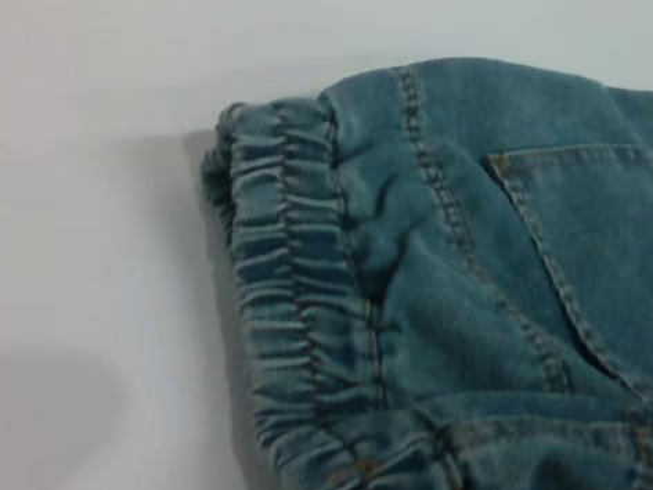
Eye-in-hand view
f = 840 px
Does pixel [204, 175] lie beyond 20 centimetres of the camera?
Yep
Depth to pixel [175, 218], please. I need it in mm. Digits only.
292
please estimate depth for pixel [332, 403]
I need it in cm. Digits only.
26.7
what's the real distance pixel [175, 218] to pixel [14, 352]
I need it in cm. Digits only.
7.0
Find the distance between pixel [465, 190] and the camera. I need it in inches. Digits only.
13.3
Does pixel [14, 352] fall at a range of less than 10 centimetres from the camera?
Nope
